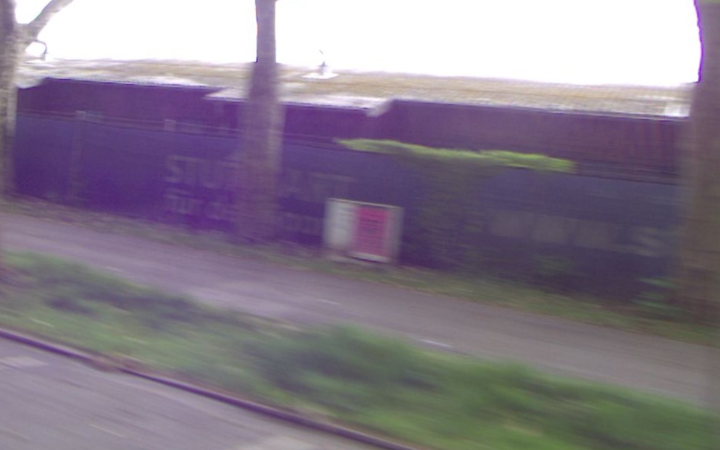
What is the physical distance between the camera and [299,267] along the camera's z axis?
13.7 meters

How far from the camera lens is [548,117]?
1952 cm

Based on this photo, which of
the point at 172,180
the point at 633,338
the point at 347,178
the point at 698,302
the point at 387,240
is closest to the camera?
the point at 633,338

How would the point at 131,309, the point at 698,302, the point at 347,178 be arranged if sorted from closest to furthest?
the point at 131,309, the point at 698,302, the point at 347,178

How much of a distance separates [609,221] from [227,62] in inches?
642

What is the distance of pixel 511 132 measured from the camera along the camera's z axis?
1993cm

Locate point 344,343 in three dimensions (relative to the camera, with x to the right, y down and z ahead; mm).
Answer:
(-174, 1095, 8124)

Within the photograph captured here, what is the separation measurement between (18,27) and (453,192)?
10.5 metres

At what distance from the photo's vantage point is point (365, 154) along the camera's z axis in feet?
51.6

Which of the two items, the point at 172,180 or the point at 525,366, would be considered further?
the point at 172,180

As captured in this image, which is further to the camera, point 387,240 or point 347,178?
point 347,178

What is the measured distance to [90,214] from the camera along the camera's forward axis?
55.4ft

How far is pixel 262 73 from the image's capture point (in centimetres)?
1486

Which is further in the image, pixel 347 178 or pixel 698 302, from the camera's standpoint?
pixel 347 178

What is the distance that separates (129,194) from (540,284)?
868 cm

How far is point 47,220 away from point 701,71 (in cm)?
1140

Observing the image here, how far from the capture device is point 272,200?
15.2m

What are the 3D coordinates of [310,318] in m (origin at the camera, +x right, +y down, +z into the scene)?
(-0.56, 0.98, 9.11)

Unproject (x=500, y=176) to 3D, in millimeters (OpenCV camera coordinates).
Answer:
(2347, -832, 14928)

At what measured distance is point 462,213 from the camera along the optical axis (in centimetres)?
1514

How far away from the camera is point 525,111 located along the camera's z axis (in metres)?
19.3

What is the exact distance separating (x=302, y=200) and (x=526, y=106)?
608 cm

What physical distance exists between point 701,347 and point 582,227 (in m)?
3.48
